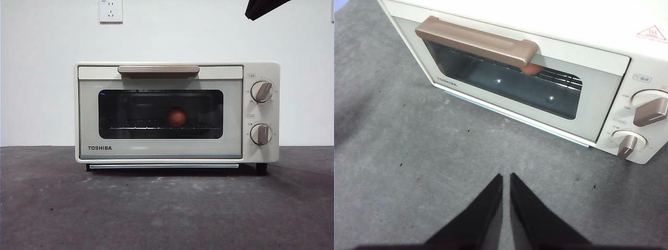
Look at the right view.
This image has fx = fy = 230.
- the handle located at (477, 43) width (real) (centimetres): 2.6
